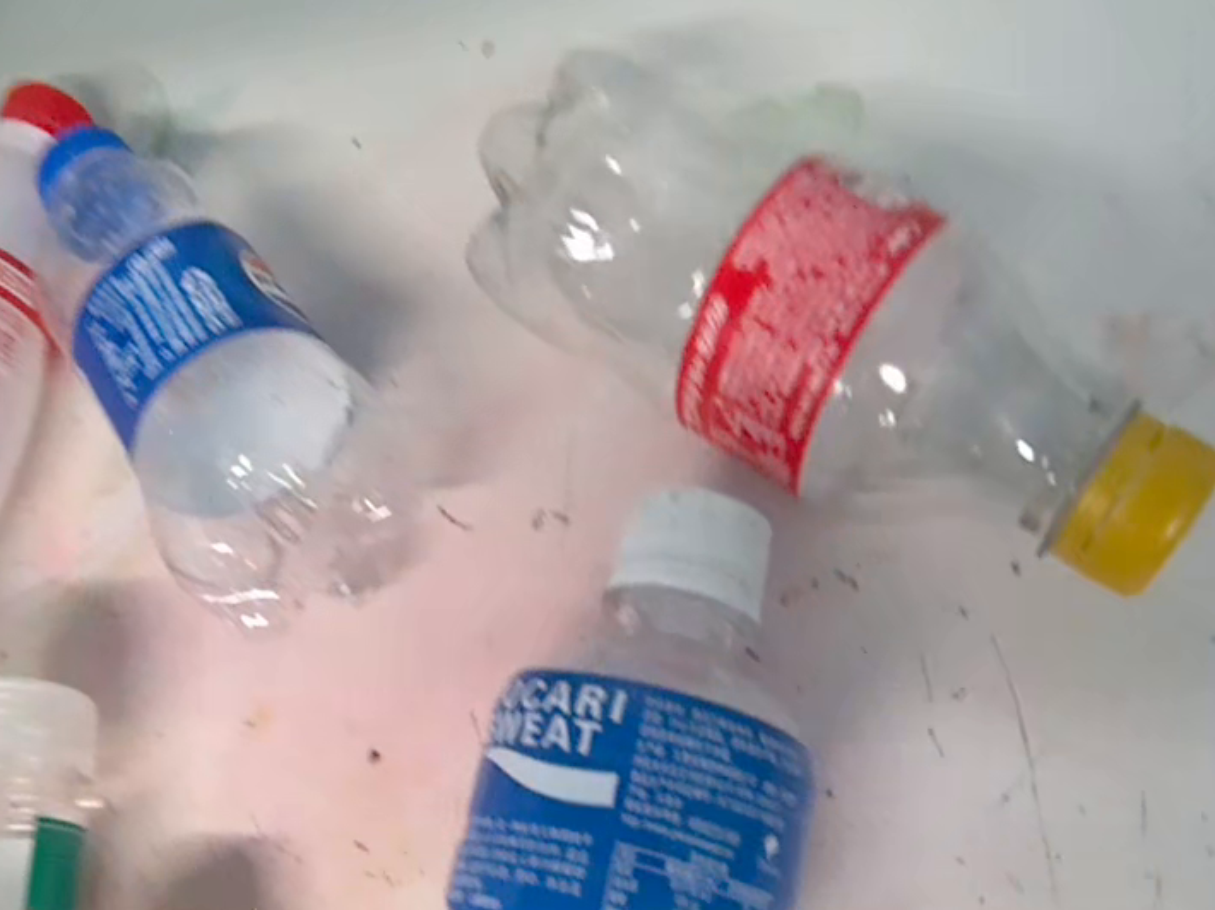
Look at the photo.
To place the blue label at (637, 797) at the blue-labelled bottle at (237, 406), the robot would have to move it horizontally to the left in the image.
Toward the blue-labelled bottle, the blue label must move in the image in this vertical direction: up.
